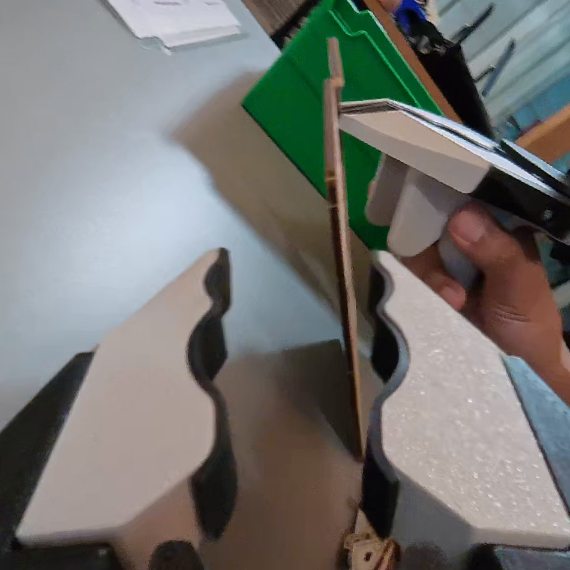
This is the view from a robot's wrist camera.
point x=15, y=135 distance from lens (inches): 7
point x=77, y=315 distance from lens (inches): 6
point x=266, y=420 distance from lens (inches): 8
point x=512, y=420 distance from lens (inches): 3
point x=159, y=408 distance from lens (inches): 3
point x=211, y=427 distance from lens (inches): 3
